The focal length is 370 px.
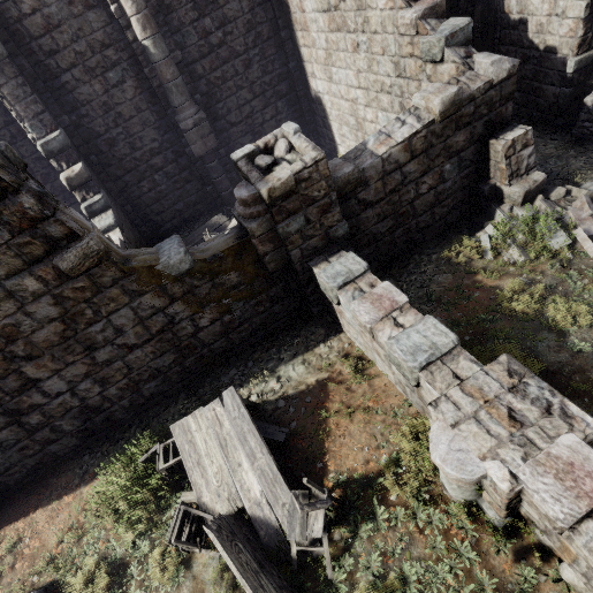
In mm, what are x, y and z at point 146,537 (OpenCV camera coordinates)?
(-2581, 4173, 6109)

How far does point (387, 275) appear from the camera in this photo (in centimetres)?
902

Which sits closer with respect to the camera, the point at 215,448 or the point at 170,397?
the point at 215,448

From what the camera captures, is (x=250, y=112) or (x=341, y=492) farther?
(x=250, y=112)

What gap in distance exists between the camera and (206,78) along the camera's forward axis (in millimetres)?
13947

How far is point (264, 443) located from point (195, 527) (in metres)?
1.76

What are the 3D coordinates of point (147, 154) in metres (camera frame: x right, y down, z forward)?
(-5.57, -5.25, 14.37)

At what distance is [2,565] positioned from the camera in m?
6.56

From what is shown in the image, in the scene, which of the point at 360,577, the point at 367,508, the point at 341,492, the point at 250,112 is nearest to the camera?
the point at 360,577

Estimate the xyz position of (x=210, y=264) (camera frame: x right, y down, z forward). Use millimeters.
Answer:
(-1660, -590, 7203)

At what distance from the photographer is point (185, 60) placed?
13.4 metres

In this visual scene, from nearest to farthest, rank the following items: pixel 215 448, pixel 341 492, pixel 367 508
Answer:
pixel 367 508, pixel 341 492, pixel 215 448

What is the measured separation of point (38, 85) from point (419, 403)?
14192 millimetres

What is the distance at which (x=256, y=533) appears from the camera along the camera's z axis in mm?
5458

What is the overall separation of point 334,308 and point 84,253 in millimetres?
4609

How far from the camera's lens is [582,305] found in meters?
6.41

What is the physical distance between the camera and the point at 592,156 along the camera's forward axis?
392 inches

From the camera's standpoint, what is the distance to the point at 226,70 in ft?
46.2

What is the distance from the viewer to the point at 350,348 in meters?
7.70

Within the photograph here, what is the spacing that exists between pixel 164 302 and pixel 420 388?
16.2 ft

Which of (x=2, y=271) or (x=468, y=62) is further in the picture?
(x=468, y=62)

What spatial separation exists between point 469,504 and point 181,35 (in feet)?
50.6

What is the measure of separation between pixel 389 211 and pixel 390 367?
3.85 m
